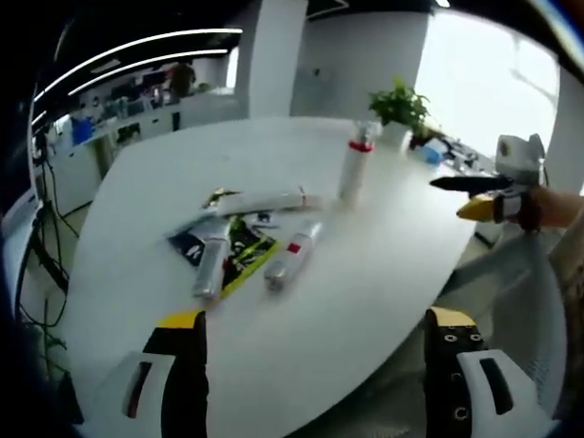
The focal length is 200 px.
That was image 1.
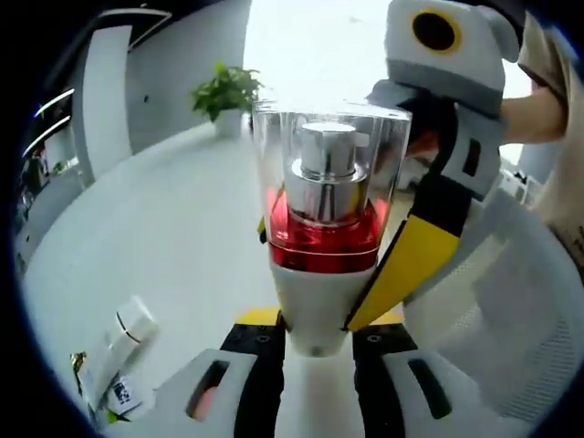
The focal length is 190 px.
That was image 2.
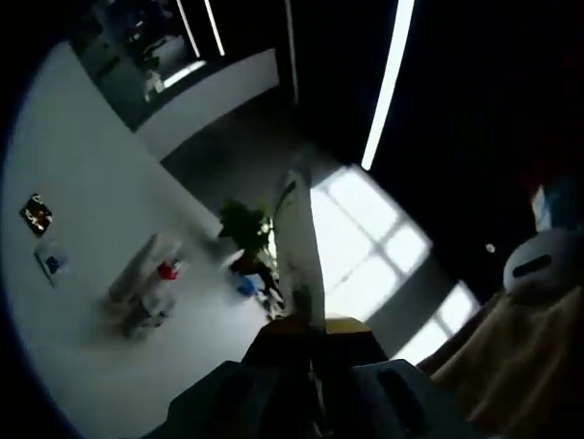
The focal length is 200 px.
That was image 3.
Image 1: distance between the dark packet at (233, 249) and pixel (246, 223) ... 6.1cm
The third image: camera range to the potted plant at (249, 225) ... 106.7cm
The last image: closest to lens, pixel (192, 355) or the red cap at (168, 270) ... the red cap at (168, 270)
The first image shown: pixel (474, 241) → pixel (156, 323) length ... 234.8cm
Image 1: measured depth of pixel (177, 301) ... 20.4cm
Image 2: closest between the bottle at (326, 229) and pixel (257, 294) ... the bottle at (326, 229)
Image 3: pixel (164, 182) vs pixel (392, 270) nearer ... pixel (164, 182)
